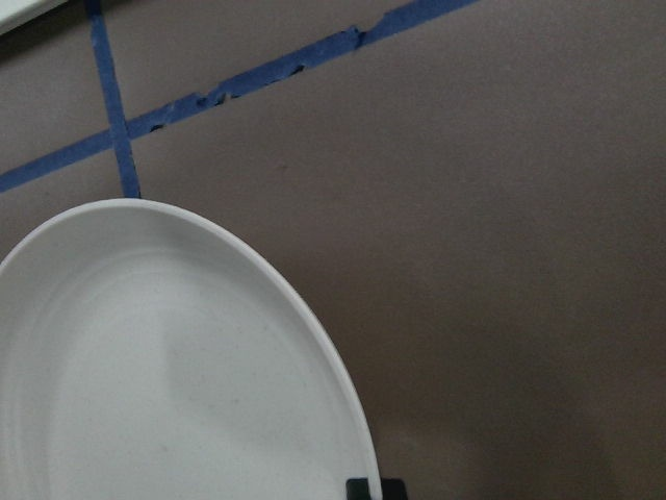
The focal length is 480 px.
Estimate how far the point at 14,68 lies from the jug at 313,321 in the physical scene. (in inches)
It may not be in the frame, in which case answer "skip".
skip
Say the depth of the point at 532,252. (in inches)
around 6.9 inches
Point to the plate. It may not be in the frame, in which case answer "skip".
165,376
